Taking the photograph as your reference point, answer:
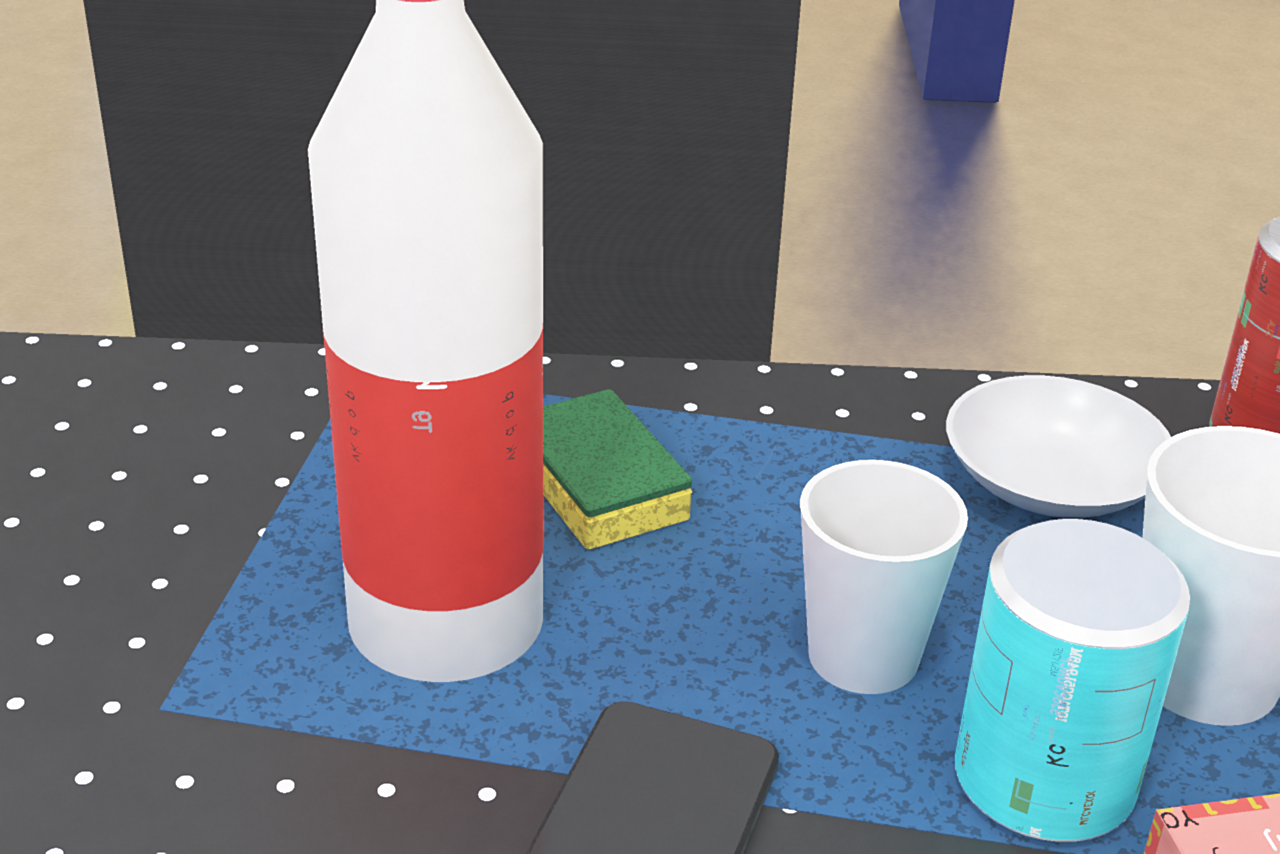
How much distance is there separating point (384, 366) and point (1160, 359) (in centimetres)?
197.8

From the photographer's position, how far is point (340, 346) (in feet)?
2.24

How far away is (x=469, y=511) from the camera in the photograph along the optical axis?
71.3 centimetres

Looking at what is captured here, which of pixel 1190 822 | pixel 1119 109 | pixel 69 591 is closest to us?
pixel 1190 822

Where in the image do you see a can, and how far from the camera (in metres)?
(1069, 677), 0.645 metres

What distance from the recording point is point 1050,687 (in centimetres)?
65.1

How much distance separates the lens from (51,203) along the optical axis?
9.013 feet

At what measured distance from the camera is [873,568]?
712 millimetres

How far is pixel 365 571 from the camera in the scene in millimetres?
741

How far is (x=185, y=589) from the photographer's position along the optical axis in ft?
2.65

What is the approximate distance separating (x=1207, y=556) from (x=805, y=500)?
162mm

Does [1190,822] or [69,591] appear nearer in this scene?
[1190,822]

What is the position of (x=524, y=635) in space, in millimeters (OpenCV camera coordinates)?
(-51, 91, 773)

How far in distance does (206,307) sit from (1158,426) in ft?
4.83

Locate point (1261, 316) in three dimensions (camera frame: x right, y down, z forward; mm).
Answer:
(307, -55, 871)

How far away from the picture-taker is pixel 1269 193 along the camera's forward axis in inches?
114.33

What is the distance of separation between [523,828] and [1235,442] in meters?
0.34
